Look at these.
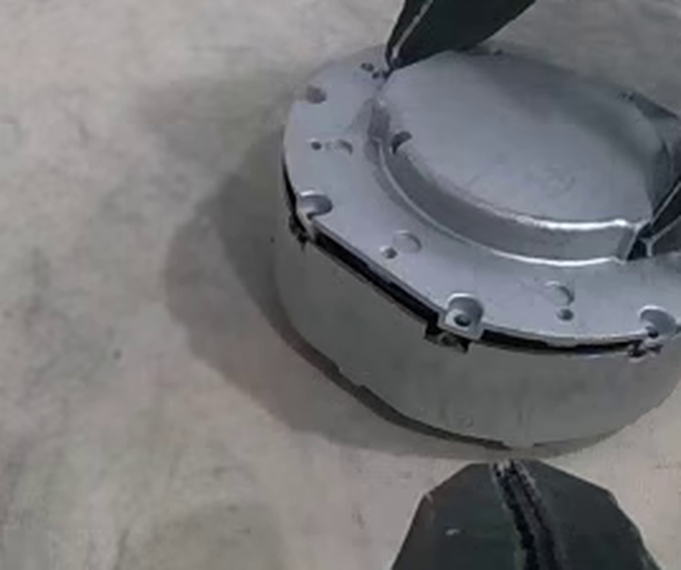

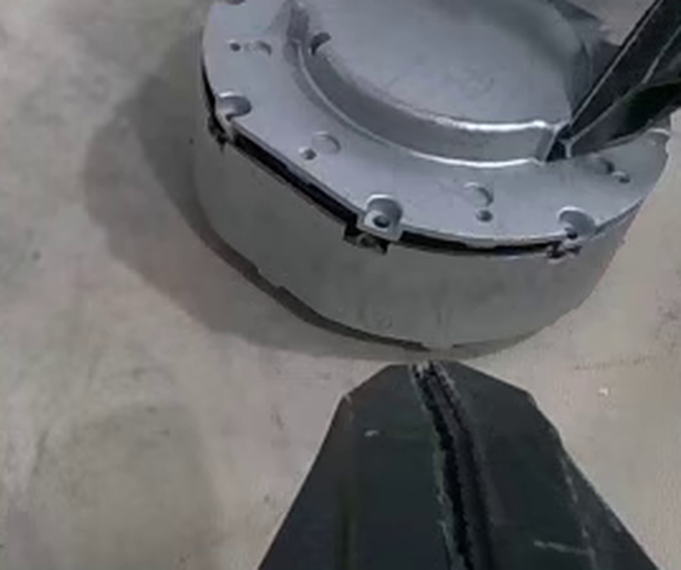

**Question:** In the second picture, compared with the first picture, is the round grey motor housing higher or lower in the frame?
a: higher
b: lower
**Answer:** a: higher

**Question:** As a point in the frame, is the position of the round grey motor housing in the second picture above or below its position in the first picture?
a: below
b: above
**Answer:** b: above

